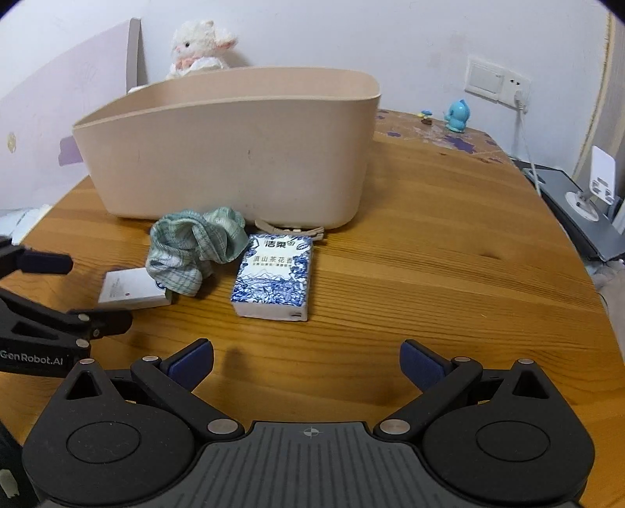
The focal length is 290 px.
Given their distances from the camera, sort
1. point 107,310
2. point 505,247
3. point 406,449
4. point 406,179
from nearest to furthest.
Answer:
point 406,449 < point 107,310 < point 505,247 < point 406,179

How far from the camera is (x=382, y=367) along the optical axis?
0.173 meters

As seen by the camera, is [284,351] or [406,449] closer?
[406,449]

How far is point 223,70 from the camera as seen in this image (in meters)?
0.307

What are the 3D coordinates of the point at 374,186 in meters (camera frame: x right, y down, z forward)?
(0.071, -0.103, 0.321)

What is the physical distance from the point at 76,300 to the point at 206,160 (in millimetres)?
171

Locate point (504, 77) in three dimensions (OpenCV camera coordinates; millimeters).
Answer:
(440, -452, 444)

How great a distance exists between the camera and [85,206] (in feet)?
0.992

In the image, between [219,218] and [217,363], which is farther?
[219,218]

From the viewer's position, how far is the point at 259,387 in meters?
0.163

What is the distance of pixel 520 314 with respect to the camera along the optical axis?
0.658 feet

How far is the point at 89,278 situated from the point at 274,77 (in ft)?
1.047

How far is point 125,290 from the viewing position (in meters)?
0.191

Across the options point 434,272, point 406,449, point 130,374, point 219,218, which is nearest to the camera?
point 406,449

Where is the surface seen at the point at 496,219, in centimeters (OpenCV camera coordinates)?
(21.8, -6.6, 29.3)

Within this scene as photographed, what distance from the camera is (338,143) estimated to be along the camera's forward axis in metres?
0.185

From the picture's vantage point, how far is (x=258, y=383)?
16.5 centimetres

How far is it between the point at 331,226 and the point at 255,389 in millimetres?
147

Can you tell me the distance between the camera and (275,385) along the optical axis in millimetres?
165

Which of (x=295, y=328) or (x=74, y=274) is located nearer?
(x=295, y=328)

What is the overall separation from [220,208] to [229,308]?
0.078 meters

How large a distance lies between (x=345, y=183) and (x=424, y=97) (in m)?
0.519

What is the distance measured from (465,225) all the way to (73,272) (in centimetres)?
41.1
